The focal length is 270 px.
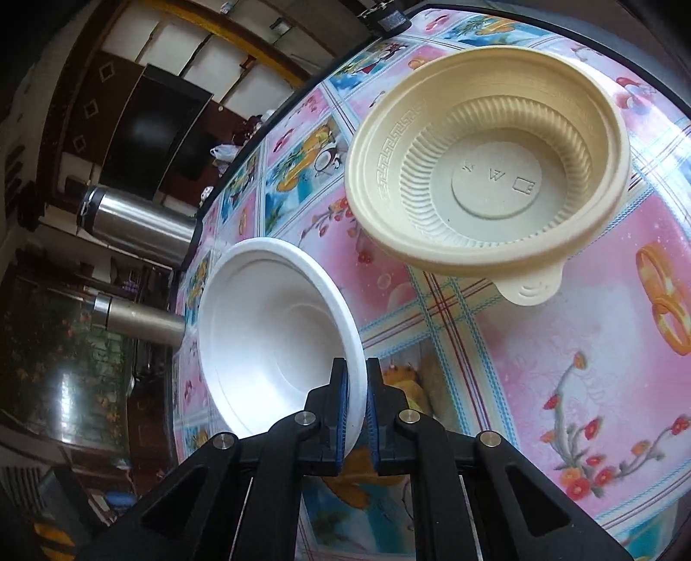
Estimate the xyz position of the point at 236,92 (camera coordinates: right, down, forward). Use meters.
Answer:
(-0.955, -1.680, 1.545)

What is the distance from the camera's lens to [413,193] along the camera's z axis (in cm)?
14.8

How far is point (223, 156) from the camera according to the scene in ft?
6.07

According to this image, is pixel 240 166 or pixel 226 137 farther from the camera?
pixel 226 137

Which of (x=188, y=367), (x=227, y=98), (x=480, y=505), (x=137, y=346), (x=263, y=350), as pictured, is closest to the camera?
(x=480, y=505)

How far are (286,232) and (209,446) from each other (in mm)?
215

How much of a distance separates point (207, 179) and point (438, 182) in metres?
2.71

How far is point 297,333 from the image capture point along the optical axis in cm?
16.0

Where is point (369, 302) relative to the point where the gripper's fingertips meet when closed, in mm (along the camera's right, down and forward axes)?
(9, -33, 32)

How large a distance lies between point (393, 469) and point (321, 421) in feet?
0.09

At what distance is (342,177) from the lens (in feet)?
0.70

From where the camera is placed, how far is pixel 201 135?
1.73 m

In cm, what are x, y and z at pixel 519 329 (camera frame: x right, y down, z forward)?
(7.5, 1.5, 10.2)

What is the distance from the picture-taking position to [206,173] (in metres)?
2.08

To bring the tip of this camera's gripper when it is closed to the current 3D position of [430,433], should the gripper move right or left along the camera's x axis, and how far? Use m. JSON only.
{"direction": "right", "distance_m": 0.022}

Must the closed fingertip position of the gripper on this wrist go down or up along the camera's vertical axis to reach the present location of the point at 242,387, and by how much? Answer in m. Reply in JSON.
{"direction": "down", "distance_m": 0.025}

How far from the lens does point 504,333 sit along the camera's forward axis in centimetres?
10.7

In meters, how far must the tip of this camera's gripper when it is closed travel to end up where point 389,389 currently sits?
0.04

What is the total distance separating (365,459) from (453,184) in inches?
6.68

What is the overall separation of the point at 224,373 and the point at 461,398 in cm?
14.7

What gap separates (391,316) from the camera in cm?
14.8

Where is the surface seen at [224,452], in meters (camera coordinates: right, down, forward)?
(-0.037, 0.045, 0.061)

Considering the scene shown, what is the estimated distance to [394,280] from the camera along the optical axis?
15.3cm

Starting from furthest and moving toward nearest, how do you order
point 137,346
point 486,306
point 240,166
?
point 137,346 → point 240,166 → point 486,306

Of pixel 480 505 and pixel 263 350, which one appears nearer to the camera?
pixel 480 505

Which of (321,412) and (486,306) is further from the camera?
(486,306)
